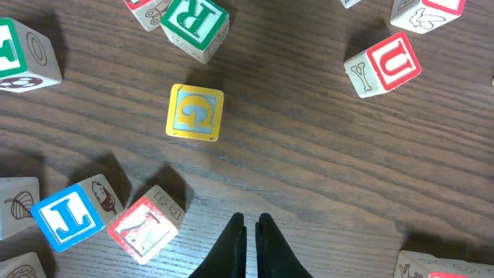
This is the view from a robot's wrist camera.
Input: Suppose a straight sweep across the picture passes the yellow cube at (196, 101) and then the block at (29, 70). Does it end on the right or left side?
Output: Left.
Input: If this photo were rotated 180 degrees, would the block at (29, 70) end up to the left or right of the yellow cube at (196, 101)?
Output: Right.
